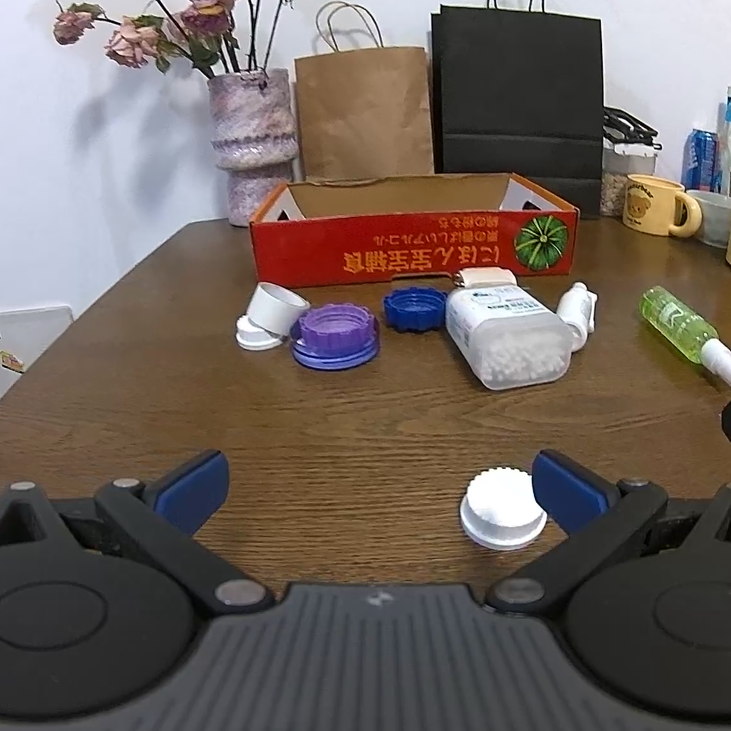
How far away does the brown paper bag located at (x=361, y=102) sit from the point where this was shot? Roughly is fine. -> Approximately 66 centimetres.
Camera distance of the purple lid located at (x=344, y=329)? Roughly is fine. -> Approximately 33 centimetres.
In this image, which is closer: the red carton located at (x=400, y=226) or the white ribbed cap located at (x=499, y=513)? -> The white ribbed cap.
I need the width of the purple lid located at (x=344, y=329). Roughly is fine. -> Approximately 6 centimetres.
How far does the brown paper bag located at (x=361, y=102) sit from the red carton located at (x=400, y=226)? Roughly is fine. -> Approximately 34 centimetres.
